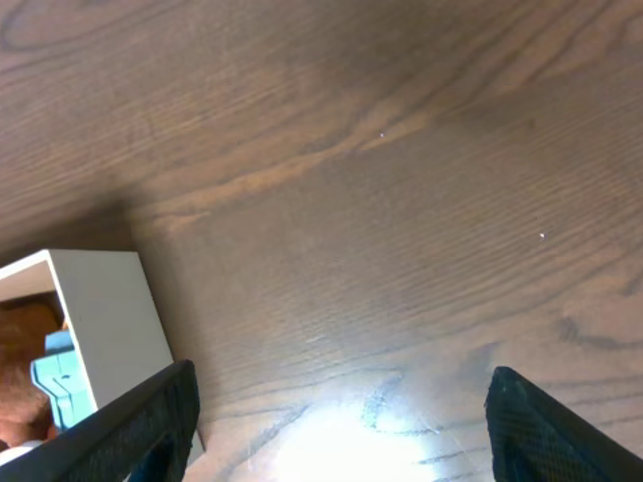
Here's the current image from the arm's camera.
Say the depth of pixel (284, 210).
1) 0.678 m
2) 0.372 m
-> 2)
Please report the distance between the lens and pixel (228, 324).
1) 0.187 m
2) 0.376 m
-> 2)
Find the distance between pixel (508, 89) and the camera.
1) 0.629 m
2) 0.340 m
3) 0.184 m
4) 1.165 m
-> 2)
Distance from camera: which is greater, pixel (233, 438) or pixel (63, 253)?
1) pixel (233, 438)
2) pixel (63, 253)
-> 1)
What's the distance to pixel (306, 181) from the camera position?
1) 0.369 m
2) 0.231 m
-> 1)
How far apart are pixel (508, 89) and pixel (306, 181) in real space, point to point?
1) 0.180 m
2) 0.044 m
3) 0.022 m
4) 0.089 m
-> 1)
